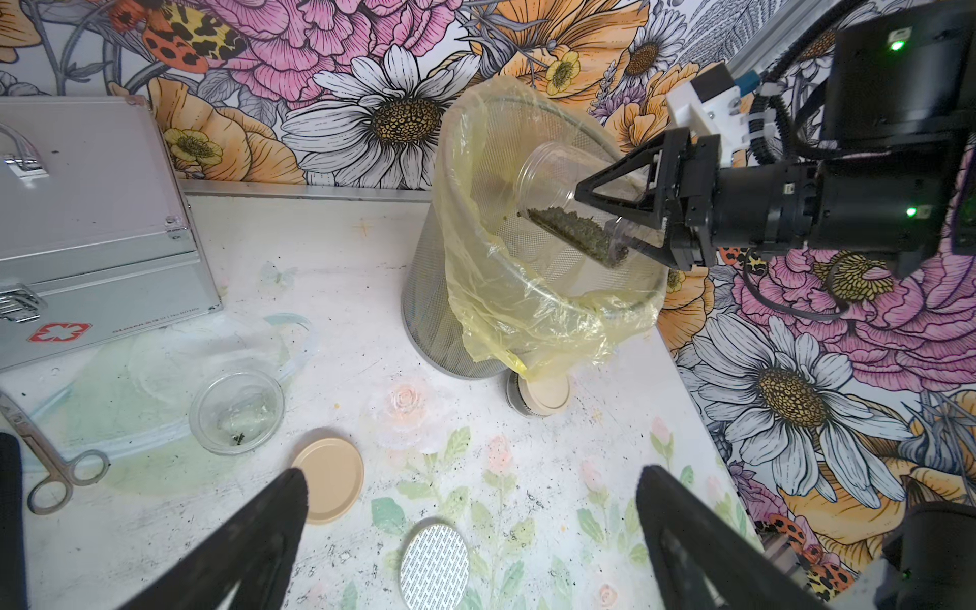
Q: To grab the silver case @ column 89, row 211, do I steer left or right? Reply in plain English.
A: Relative to the gripper, the silver case @ column 89, row 211 is on the left.
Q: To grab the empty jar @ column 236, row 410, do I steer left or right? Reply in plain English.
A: Relative to the gripper, the empty jar @ column 236, row 410 is on the left.
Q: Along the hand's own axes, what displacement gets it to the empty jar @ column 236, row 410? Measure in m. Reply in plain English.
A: Measured from the fingertips in the gripper frame, the empty jar @ column 236, row 410 lies 0.268 m left, 0.192 m down and 0.224 m forward.
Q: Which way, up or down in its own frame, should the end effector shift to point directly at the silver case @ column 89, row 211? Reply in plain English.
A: In the gripper's own frame, the vertical direction toward the silver case @ column 89, row 211 is up.
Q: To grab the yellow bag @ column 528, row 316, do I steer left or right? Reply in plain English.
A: Relative to the gripper, the yellow bag @ column 528, row 316 is on the right.
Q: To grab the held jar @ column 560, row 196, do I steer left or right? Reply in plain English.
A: Relative to the gripper, the held jar @ column 560, row 196 is on the right.
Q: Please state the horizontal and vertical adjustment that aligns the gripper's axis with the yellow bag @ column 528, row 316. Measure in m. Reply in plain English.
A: In the end effector's frame, pointing the fingers straight at the yellow bag @ column 528, row 316 calls for a shift of 0.040 m right and 0.047 m down.
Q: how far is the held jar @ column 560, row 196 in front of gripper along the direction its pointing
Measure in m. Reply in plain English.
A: The forward distance from the fingertips along the tool axis to the held jar @ column 560, row 196 is 0.302 m.
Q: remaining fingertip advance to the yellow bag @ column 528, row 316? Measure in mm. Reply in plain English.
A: The gripper's remaining advance to be level with the yellow bag @ column 528, row 316 is 170 mm.
